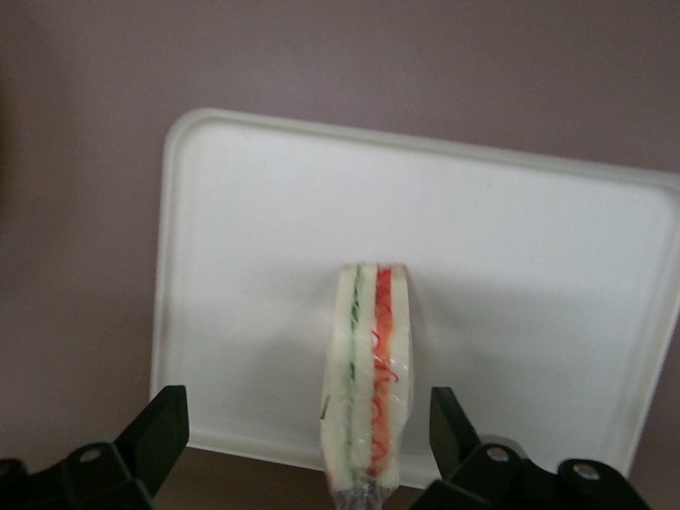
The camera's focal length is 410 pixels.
Q1. How far does the TCP still need to travel forward to reach the level of the tray @ (266,213)? Reply in plain English.
A1. Approx. 6.1 in.

Q2. What translation, sideways and vertical only, points the jaws at the tray @ (266,213)? Reply in plain English.
A2. 1.7 in left and 2.5 in up, roughly.

Q3. how far forward must the claw go to be level with the sandwich @ (367,388)
Reply in plain English.
A3. Roughly 3.4 in.

